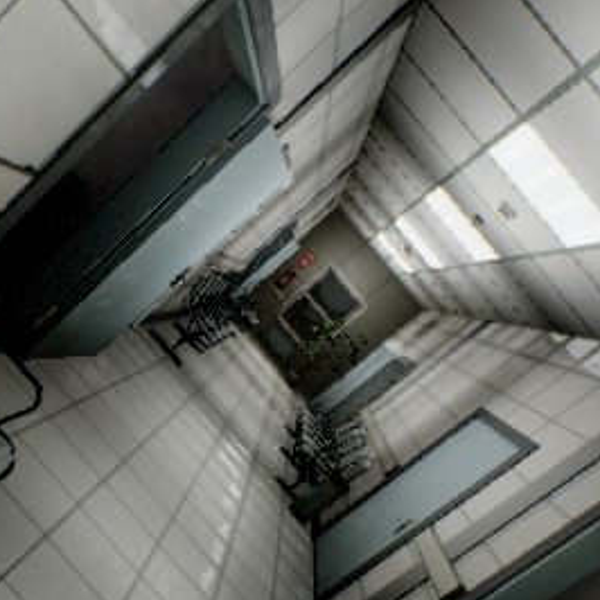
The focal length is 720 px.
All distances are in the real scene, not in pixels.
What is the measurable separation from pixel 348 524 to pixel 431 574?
2313mm

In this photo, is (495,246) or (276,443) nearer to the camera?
(495,246)

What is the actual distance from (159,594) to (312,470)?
690 centimetres

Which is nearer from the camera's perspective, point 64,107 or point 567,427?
point 64,107

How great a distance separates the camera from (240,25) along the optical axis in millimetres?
3001

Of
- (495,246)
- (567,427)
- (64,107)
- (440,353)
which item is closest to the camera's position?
(64,107)

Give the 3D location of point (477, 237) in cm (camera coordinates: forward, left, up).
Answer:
(819, -177, 56)

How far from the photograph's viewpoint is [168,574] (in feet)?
12.7

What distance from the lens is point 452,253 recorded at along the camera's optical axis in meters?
9.87

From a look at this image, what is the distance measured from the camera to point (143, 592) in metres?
3.47

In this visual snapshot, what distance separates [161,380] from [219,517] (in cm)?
196

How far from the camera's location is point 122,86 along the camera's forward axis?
2.51 metres

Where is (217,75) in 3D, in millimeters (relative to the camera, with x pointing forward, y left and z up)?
(4957, 579, 1397)

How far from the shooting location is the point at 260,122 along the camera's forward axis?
424 cm

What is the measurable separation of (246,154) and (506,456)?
10.8ft

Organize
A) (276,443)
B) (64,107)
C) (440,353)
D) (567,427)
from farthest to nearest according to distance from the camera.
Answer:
1. (440,353)
2. (276,443)
3. (567,427)
4. (64,107)

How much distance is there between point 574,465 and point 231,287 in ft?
29.7

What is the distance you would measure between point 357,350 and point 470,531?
36.3 ft

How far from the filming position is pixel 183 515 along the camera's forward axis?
4.78m

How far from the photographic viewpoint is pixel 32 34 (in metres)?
1.85

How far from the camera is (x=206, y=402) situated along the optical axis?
7.94 metres

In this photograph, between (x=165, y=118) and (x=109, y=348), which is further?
(x=109, y=348)

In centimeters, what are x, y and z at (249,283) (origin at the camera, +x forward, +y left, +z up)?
(1392, 105, 23)
